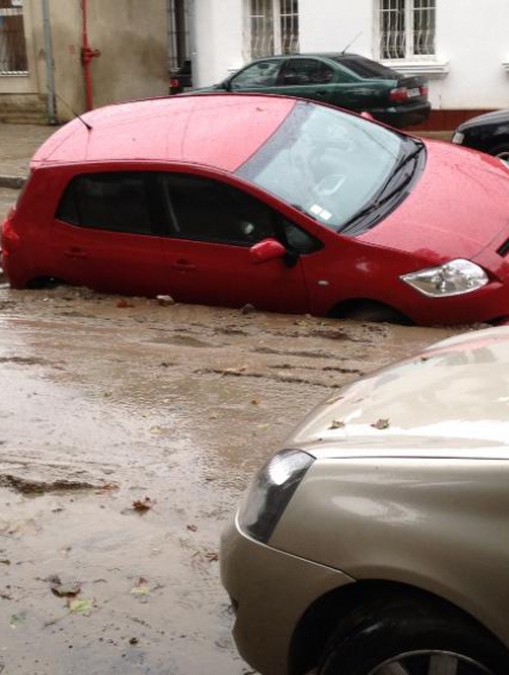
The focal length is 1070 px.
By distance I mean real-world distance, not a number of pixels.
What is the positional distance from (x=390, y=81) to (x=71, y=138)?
955cm

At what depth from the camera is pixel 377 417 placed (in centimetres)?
360

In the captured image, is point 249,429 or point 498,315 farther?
point 498,315

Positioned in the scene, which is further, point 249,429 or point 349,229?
point 349,229

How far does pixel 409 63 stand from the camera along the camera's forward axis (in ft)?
66.5

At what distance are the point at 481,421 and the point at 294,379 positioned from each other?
10.8 ft

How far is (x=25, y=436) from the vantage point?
237 inches

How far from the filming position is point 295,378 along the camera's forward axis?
6.60 meters

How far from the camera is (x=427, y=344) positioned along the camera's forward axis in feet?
22.1

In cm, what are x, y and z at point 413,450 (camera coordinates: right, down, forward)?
(48, 34, 322)

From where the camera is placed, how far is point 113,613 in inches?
170

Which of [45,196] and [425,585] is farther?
[45,196]

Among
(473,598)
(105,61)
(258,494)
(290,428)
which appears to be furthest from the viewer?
(105,61)

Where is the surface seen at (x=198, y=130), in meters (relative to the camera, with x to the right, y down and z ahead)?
(-0.43, -1.57, 8.08)

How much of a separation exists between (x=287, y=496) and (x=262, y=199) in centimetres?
430

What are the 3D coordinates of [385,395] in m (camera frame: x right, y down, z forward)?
(0.48, 0.21, 3.87)

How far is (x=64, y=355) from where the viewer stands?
734 cm

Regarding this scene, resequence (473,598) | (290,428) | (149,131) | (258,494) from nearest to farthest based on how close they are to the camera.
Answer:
(473,598) → (258,494) → (290,428) → (149,131)

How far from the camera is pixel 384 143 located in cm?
843

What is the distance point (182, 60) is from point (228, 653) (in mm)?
25893

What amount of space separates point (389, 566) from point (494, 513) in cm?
33

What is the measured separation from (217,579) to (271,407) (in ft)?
6.04

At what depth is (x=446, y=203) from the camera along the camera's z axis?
7448 mm
